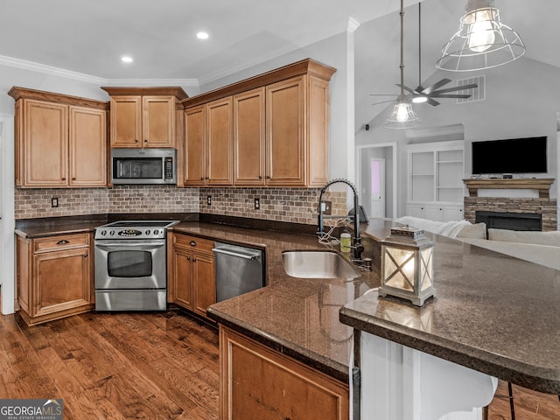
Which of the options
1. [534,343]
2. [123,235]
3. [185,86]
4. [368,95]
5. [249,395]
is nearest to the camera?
[534,343]

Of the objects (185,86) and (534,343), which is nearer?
(534,343)

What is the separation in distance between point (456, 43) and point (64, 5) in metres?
5.91

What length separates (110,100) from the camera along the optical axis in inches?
157

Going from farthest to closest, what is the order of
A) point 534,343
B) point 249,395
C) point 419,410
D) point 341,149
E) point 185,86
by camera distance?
point 185,86
point 341,149
point 249,395
point 419,410
point 534,343

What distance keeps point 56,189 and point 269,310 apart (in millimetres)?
3756

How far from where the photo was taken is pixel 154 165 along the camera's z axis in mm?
3988

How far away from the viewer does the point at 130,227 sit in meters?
3.66

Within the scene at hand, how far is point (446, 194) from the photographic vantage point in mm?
7980

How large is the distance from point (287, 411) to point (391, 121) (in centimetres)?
342

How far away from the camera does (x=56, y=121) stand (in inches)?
145

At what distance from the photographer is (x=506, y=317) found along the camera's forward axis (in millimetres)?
716

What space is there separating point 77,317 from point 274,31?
3.41m

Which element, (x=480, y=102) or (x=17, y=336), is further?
(x=480, y=102)

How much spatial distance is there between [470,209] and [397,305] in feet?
23.6

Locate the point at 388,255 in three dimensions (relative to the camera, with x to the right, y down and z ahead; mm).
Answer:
(273, 115, 863)

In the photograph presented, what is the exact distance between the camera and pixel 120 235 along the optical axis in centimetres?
354

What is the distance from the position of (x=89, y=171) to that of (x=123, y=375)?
8.05 feet

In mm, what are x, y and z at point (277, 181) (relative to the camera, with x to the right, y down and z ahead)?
(-20, -254, 3068)

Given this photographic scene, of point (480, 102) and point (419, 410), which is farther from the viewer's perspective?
point (480, 102)

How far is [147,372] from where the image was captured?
2477 mm

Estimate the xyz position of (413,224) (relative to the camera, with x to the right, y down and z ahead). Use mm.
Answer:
(1266, 137, 3264)

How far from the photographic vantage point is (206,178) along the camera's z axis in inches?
149
